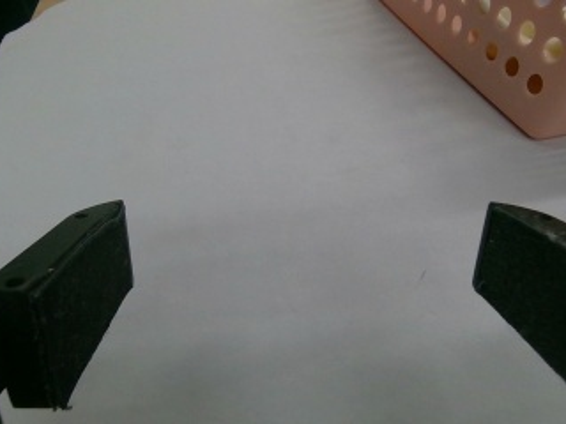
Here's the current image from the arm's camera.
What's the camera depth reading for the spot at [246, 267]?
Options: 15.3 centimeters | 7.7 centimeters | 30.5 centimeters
15.3 centimeters
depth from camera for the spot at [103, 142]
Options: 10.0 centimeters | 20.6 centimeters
20.6 centimeters
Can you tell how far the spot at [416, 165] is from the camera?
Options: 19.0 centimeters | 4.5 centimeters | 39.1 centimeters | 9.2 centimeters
19.0 centimeters
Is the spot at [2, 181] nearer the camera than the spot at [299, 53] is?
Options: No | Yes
Yes
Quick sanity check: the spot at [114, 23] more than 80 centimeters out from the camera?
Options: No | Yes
No
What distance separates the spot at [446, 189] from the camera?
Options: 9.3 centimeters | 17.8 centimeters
17.8 centimeters
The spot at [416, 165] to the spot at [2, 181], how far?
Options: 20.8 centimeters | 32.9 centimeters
20.8 centimeters
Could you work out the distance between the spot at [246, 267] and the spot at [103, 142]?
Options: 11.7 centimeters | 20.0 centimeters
11.7 centimeters
